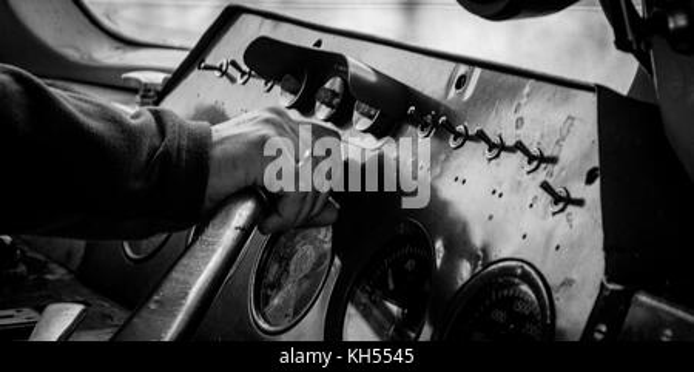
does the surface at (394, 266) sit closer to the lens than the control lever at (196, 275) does no
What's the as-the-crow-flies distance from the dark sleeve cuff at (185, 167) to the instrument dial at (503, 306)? About 32.9 centimetres.
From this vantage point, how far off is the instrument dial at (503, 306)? It's roughly 102.9 centimetres from the lens.
